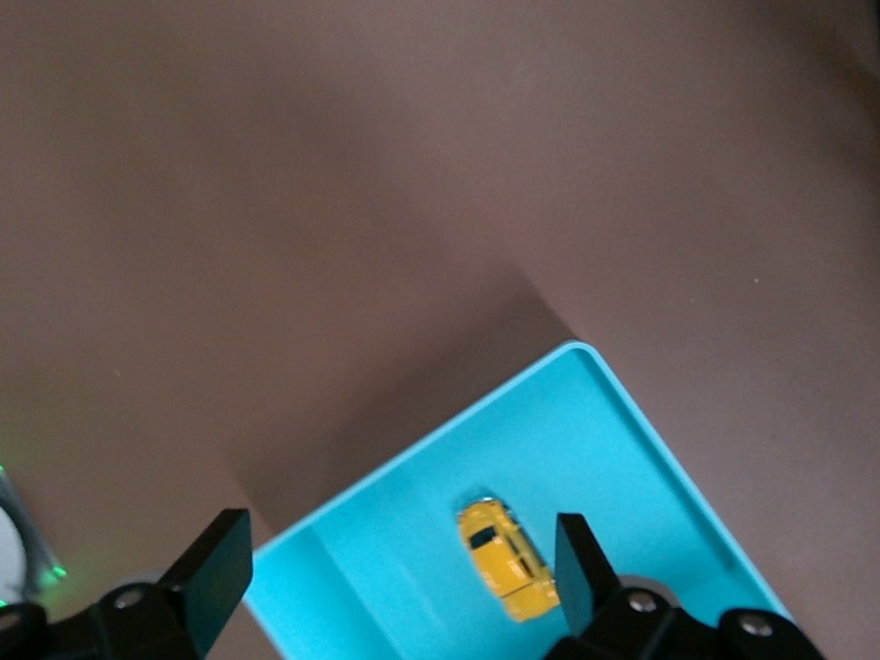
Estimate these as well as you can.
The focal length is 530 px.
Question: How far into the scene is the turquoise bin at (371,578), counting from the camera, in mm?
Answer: around 485 millimetres

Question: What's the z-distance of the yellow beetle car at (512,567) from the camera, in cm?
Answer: around 42.2 centimetres

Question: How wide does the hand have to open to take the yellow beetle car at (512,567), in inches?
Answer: around 1.9 inches

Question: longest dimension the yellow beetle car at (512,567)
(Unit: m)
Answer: around 0.106 metres

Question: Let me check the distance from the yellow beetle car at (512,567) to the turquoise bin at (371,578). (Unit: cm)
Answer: around 14.1 centimetres

